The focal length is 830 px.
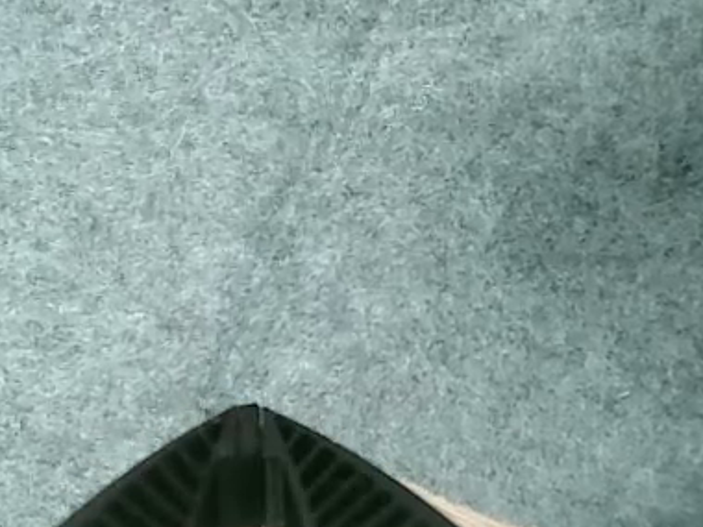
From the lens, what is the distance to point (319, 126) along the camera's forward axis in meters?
0.221

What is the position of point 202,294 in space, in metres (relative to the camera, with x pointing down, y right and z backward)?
(0.009, -0.041, -0.230)

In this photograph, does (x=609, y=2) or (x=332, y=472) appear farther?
(x=609, y=2)

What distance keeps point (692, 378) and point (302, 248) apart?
10.8 centimetres

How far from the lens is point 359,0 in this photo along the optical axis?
21.6 cm

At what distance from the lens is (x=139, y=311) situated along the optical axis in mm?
232

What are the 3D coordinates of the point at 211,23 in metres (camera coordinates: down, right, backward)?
(-0.063, -0.037, -0.220)

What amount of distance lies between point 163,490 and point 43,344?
0.142 meters

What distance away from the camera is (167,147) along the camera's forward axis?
0.738 ft

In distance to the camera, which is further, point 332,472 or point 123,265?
point 123,265

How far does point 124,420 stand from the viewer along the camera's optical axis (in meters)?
0.237

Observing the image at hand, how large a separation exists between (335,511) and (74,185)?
0.155 m

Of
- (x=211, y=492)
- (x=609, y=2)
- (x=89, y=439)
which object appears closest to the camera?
(x=211, y=492)

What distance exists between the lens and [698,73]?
214 mm

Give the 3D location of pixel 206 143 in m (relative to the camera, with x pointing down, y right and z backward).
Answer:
(-0.032, -0.039, -0.224)

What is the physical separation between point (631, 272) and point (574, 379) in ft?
0.104

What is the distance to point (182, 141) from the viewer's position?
0.225 metres

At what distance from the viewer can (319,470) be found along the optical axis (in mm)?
114

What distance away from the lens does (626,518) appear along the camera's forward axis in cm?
22.8

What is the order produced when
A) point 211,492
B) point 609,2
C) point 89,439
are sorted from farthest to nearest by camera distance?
point 89,439 → point 609,2 → point 211,492

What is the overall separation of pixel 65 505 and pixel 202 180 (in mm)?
106

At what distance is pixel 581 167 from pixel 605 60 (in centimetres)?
2.7

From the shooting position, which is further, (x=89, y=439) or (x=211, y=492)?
(x=89, y=439)
